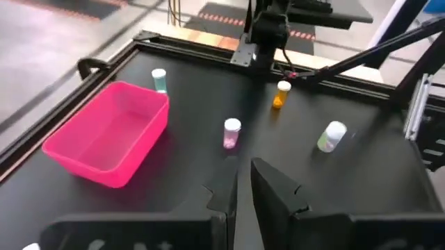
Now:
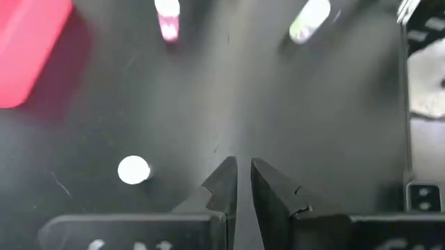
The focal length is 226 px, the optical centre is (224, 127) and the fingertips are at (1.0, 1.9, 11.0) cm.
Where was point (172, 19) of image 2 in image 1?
[233, 133]
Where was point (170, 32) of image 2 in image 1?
[230, 142]
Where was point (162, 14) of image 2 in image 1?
[227, 129]
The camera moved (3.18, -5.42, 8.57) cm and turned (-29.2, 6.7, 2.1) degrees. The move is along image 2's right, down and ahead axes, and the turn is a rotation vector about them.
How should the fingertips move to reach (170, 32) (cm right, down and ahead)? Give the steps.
In image 1: (230, 142)
Lens distortion: small
Without the rotation = (230, 142) rotated by (29.2, -6.7, -2.1) degrees = (200, 20)
Parallax in x = 200 − 170 = 30 px
Pixels from centre = 200 − 224 = -24 px
Depth = (focal length × move right − pixels from centre × move ahead) / parallax = (226 × 3.18 − (-24) × 8.57) / 30 = (718.68 − (-205.68)) / 30 = 924.36 / 30 = 30.8 cm
Right of the camera = (x − centre x) × depth / focal length = (170 − 224) × 30.8 / 226 = -7.4 cm
Down from the camera = (y − centre y) × depth / focal length = (32 − 127) × 30.8 / 226 = -12.9 cm
From the fingertips = (right, down, depth) − fingertips = (-7.4, -12.9, 30.8) − (1.0, 1.9, 11.0) = (-8.4, -14.8, 19.8) cm
Would the fingertips close on that exact spot? no
